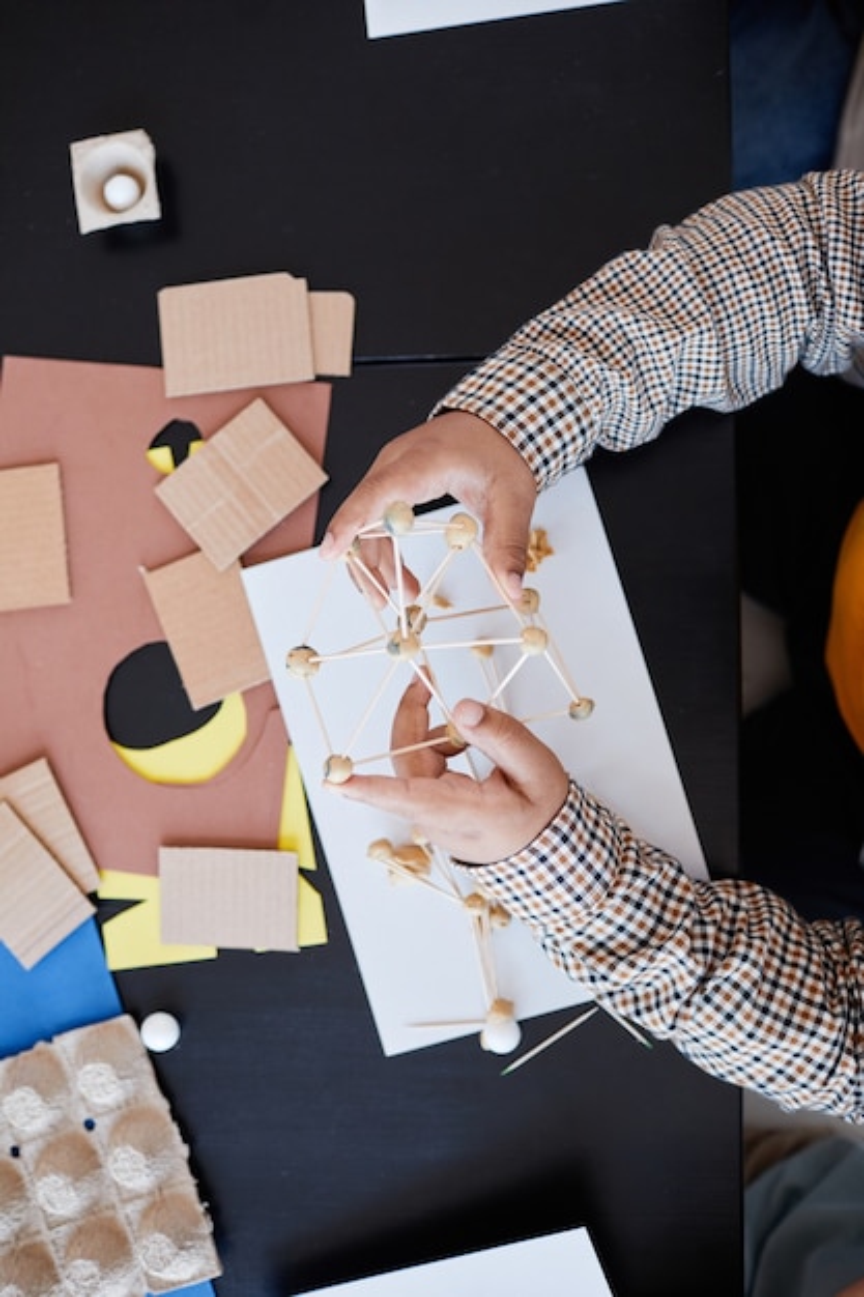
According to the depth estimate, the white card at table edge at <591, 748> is 110.5 centimeters from the camera.
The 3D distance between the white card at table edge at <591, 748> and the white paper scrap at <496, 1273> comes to 30.9 centimeters.
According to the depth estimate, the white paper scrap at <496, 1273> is 109.4 centimeters from the camera.
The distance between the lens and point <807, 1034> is 104.1 centimeters.
